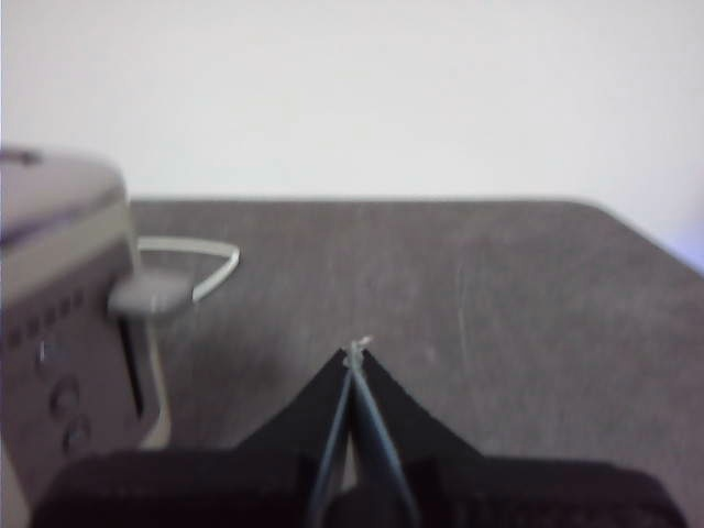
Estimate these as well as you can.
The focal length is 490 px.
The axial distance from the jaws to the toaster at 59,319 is 5.1 cm.
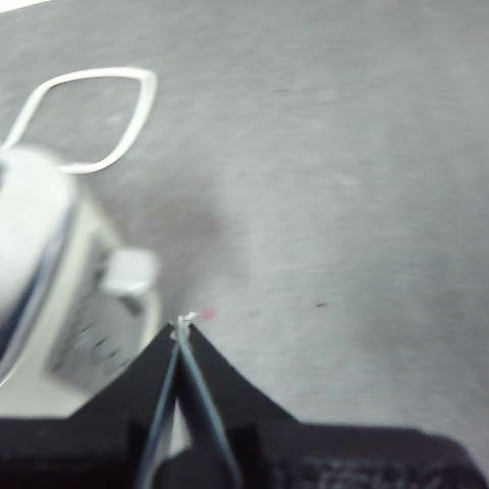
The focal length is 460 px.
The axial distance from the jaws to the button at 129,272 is 12.0 cm.
